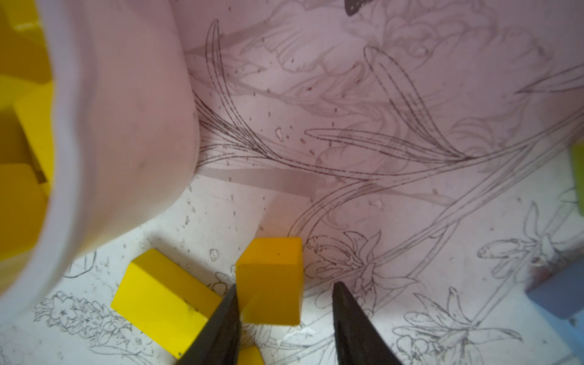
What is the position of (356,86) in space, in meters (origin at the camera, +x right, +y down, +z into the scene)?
(0.031, -0.038, 0.092)

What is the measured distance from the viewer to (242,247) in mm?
108

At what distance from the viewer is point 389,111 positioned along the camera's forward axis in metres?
0.091

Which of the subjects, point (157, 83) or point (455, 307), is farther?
point (455, 307)

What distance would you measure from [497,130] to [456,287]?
0.221 feet

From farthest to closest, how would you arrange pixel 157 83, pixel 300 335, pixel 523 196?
pixel 300 335 > pixel 523 196 > pixel 157 83

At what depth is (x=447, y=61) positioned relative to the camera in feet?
0.281

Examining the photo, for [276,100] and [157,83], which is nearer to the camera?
[157,83]

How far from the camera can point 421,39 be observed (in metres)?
0.086

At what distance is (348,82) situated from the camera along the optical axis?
0.092 metres

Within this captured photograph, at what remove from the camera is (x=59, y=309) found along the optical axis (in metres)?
0.132

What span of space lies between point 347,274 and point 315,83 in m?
0.087

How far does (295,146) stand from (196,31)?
0.070 metres

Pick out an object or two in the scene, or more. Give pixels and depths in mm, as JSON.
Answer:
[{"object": "yellow cube", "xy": [268, 274], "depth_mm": 81}]

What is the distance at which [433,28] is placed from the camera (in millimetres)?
85

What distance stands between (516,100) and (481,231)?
53 millimetres

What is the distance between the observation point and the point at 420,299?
3.87 inches

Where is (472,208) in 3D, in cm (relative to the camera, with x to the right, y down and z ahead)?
(8.2, 1.2, 9.1)
